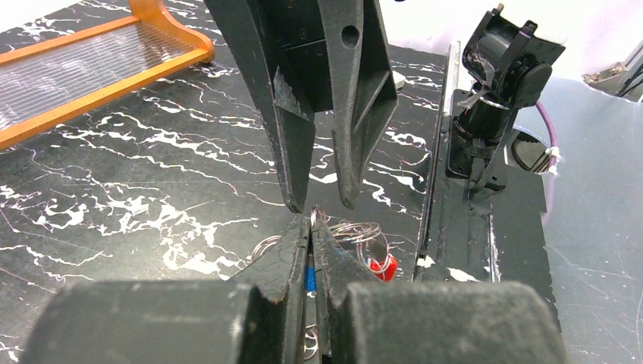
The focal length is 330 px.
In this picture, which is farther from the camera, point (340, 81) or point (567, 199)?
point (567, 199)

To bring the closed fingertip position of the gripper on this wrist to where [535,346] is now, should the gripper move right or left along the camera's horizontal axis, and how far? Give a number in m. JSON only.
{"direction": "right", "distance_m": 0.022}

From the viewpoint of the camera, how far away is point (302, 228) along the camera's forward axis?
12.6 cm

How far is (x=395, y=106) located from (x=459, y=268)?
193 mm

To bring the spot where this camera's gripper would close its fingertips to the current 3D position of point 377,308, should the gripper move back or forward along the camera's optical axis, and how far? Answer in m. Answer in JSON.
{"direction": "back", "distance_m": 0.118}

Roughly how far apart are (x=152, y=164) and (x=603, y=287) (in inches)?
18.56

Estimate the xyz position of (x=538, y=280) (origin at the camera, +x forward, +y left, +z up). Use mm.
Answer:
(304, -210, -89)

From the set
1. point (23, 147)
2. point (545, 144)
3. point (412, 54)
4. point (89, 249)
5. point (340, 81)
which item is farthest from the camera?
point (412, 54)

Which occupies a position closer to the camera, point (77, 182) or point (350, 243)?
point (350, 243)

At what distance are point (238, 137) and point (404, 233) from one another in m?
0.226

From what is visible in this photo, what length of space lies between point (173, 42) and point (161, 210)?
0.339 m

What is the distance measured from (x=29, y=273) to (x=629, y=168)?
0.682 m

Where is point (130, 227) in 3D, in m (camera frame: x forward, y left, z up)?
(0.306, 0.174, -0.039)

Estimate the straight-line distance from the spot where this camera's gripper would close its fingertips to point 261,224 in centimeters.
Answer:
18.0

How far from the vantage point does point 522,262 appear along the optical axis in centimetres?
31.6

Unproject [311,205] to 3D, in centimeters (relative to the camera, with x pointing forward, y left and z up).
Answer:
(34.3, 0.4, -2.1)

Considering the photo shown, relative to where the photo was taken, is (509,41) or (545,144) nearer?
(509,41)

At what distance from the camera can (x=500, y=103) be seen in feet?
1.244

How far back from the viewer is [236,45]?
0.160 meters

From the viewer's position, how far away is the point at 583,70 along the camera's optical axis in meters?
0.601

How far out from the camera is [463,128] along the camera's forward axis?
0.427m

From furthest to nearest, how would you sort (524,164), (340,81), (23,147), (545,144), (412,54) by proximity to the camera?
(412,54) > (545,144) > (524,164) > (23,147) > (340,81)

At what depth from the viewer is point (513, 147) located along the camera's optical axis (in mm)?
440

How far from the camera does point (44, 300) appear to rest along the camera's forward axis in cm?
25.5

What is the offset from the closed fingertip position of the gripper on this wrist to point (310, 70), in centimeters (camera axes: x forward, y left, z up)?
(4.1, 0.1, 8.4)

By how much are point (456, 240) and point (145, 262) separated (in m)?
0.296

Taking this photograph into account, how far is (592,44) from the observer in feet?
1.875
